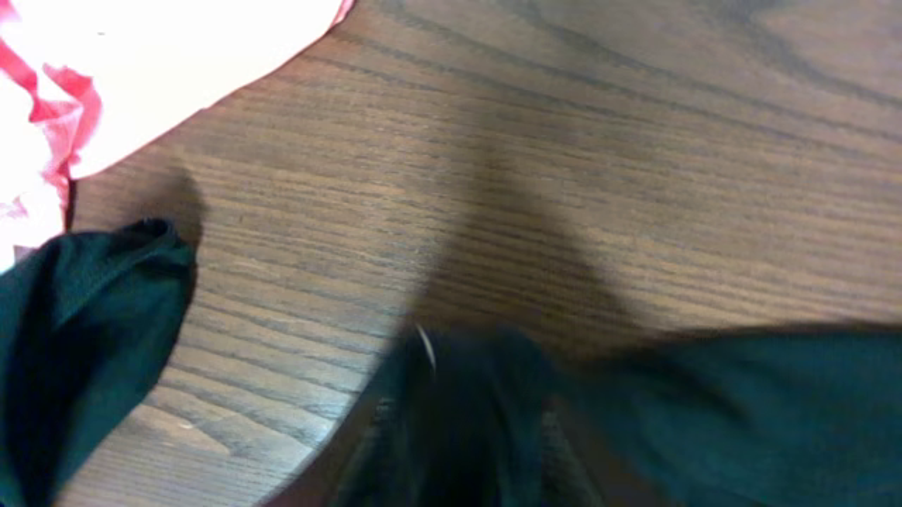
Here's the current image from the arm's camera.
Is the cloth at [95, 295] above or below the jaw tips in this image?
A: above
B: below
A
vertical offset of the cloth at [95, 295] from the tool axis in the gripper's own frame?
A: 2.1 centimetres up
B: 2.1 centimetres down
B
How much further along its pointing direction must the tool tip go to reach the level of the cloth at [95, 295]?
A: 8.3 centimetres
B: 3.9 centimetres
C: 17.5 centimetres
A
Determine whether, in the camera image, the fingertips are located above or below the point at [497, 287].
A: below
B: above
A
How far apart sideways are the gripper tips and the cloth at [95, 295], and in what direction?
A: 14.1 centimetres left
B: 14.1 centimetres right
A
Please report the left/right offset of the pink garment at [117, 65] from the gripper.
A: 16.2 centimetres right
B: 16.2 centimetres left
B
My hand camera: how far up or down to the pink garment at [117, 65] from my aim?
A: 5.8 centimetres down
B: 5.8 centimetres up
B
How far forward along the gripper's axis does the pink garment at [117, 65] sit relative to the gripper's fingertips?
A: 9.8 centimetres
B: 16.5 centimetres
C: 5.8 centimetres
B
